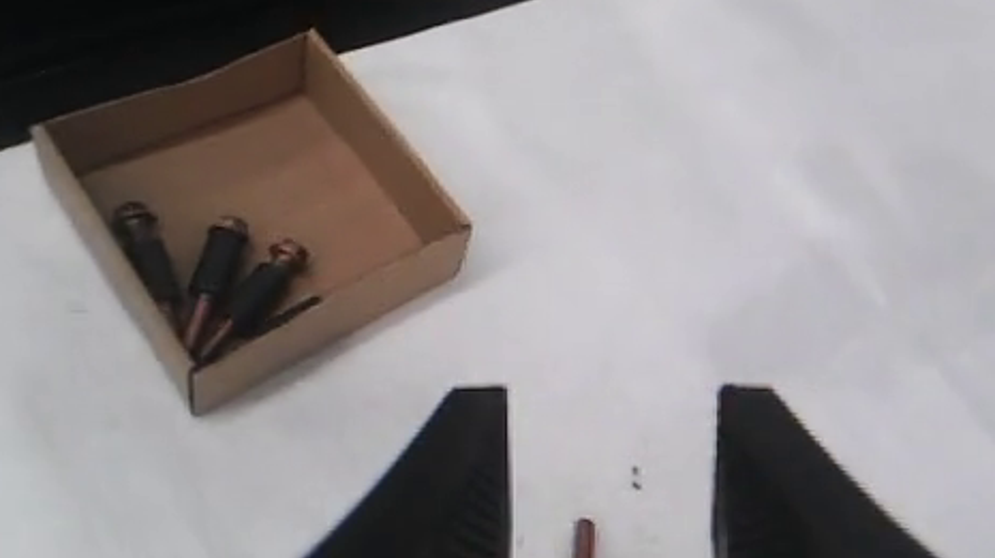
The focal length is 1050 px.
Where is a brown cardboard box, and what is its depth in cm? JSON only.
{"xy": [270, 140], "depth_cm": 57.7}
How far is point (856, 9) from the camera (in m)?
0.769
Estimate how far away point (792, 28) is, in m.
0.739
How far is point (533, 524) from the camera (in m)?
0.497
